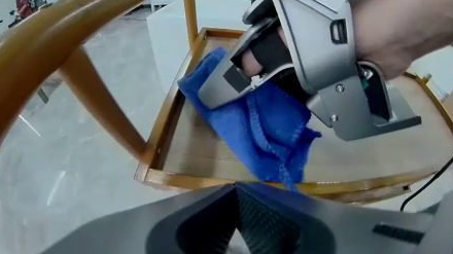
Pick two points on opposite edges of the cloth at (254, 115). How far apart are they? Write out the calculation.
Actual size ≈ 7.2 cm
Opposite edges: (227, 144), (281, 89)
Apparent size = sqrt((281 - 227)^2 + (144 - 89)^2) = 77 px
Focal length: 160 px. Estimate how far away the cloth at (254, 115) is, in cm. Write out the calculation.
Depth = focal length * actual size / apparent size = 160 * 7.2 / 77 = 15.0 cm
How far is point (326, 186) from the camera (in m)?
0.118
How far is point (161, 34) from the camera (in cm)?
80.3
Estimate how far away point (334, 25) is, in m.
0.073
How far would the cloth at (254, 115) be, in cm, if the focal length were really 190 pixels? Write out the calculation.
Depth = focal length * actual size / apparent size = 190 * 7.2 / 77 = 17.8 cm
